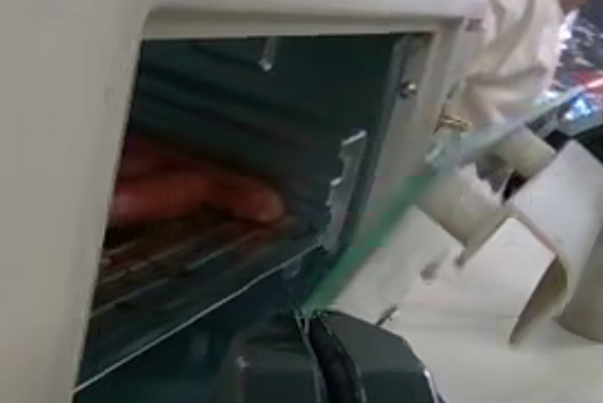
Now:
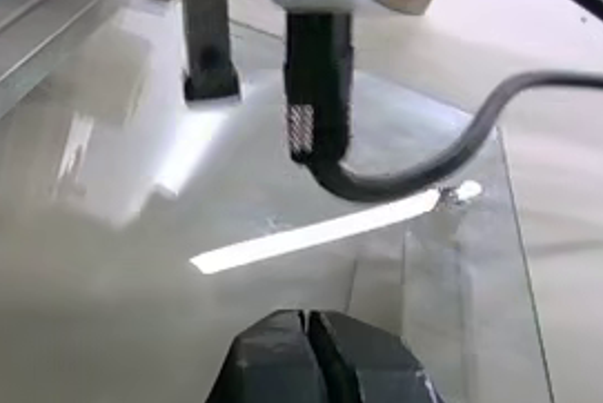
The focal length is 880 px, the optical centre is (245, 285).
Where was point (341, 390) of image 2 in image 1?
on the gripper
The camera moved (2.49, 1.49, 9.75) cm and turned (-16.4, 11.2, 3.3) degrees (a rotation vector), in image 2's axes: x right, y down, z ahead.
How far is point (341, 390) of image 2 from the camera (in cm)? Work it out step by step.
Match in image 1: it moves with the camera, so can't triangulate
Estimated depth ≈ 7.6 cm
